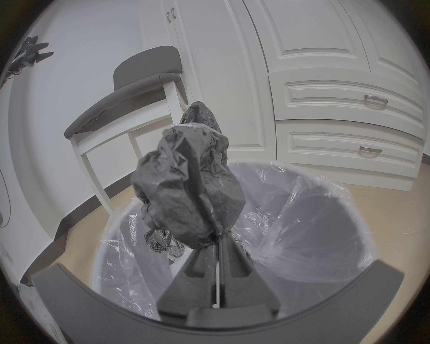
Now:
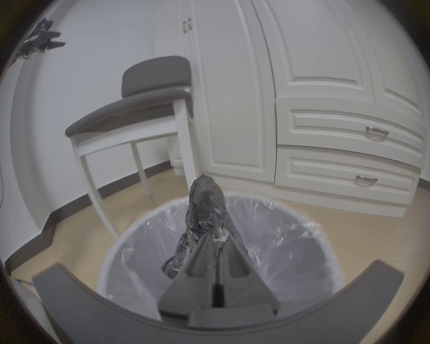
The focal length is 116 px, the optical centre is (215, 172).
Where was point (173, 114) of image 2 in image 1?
[164, 98]
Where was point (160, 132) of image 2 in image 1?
[155, 117]
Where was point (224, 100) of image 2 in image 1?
[217, 83]
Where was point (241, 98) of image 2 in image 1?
[233, 78]
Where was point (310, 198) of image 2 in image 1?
[315, 172]
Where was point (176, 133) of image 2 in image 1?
[169, 116]
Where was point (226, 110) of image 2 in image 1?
[220, 92]
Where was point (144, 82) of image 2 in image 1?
[134, 77]
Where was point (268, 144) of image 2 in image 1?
[267, 121]
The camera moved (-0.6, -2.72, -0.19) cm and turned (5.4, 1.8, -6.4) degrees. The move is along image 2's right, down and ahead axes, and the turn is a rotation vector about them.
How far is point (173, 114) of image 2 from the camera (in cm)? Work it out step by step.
Match in image 1: (164, 98)
Lens distortion: too large to triangulate
Estimated depth: about 23.2 cm
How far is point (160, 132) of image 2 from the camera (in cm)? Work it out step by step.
Match in image 1: (155, 117)
Lens distortion: too large to triangulate
Estimated depth: about 23.7 cm
